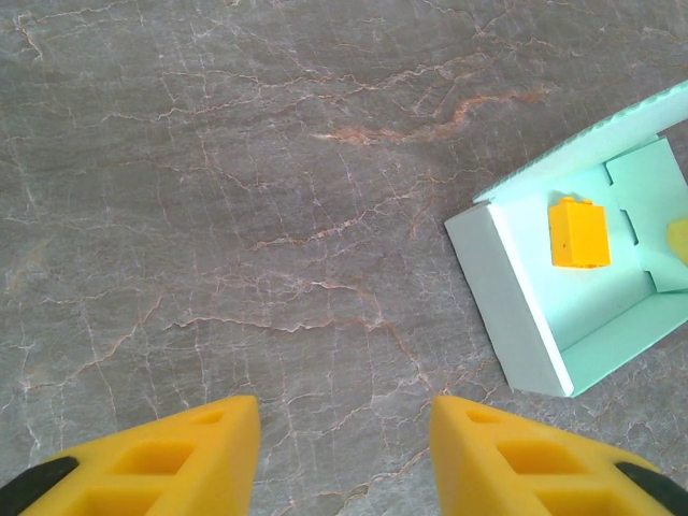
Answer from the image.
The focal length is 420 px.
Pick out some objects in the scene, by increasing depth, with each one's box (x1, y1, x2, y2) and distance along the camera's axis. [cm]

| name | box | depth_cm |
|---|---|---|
| mint green cardboard box | [445, 82, 688, 397] | 25.8 |
| yellow object | [548, 197, 611, 269] | 25.9 |

